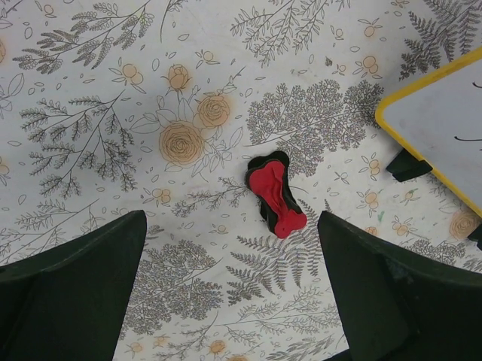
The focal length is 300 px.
Prompt: Are the gripper fingertips closer than 0.13 meters to the whiteboard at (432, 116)?
Response: no

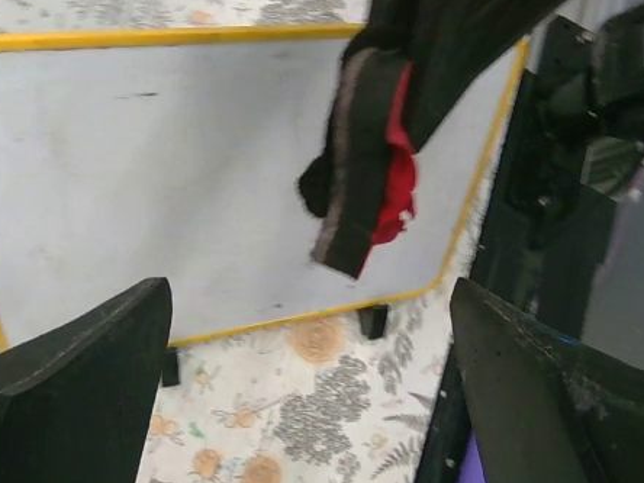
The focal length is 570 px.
Prompt: Are the gripper fingertips closer than 0.22 meters to the whiteboard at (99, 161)?
Response: yes

